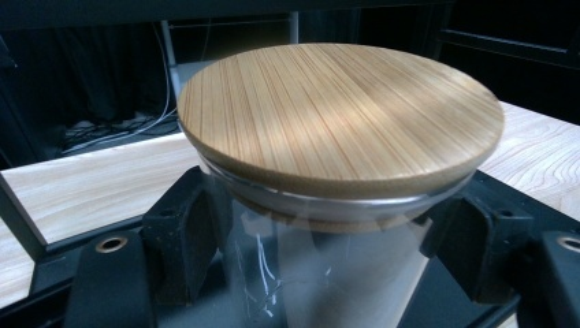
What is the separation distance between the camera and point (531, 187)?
12.32 inches

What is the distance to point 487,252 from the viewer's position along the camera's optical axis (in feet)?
0.229

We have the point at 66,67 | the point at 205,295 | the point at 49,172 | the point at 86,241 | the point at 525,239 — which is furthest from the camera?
the point at 66,67

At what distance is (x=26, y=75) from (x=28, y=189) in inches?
54.45

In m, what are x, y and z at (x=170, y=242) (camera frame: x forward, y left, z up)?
(0.068, 0.027, -0.018)

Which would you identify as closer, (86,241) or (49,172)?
(86,241)

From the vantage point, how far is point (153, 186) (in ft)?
1.024

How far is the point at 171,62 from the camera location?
1.560 meters

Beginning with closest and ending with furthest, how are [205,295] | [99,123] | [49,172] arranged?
[205,295] → [49,172] → [99,123]

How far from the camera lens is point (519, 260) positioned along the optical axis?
0.068m

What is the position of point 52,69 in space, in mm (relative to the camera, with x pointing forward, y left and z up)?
(1544, 1242, 499)

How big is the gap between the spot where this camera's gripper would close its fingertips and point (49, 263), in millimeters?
220

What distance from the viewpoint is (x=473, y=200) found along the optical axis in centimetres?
7.5

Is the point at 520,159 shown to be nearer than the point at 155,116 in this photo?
Yes

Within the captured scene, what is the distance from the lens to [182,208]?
2.76 inches

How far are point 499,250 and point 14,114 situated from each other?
4.825ft

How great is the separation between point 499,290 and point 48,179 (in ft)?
1.328

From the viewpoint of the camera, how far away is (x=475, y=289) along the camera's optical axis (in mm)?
75

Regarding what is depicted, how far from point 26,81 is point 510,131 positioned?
1720 millimetres

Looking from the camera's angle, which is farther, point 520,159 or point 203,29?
point 203,29

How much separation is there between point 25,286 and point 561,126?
65.2 cm

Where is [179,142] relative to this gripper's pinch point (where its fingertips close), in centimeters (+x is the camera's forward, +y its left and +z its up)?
(27.9, 15.5, 3.4)

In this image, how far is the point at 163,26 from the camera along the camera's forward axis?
152.4 cm

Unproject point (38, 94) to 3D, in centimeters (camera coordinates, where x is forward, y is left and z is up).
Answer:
(138.3, 117.6, 32.4)

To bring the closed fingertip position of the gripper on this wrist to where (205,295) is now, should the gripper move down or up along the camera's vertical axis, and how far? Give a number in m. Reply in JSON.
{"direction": "down", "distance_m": 0.081}

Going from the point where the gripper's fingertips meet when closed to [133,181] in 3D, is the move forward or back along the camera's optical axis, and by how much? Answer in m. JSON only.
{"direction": "forward", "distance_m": 0.209}

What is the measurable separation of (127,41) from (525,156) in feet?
6.083
